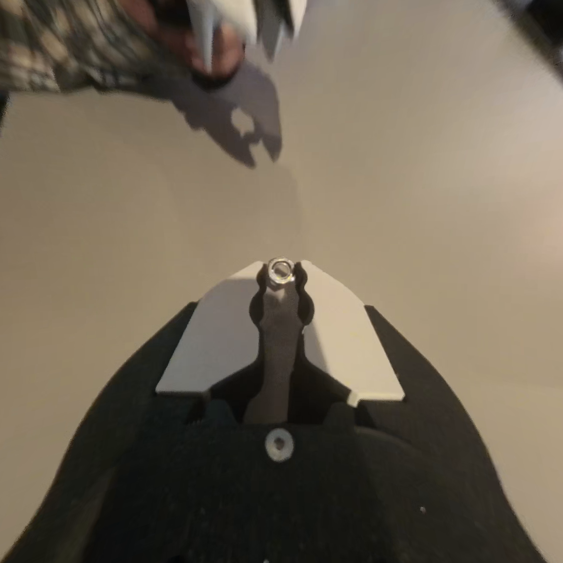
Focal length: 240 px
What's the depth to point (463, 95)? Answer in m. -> around 0.25 m
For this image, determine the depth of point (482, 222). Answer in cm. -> around 20 cm
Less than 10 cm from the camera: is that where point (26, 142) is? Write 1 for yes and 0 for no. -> 0
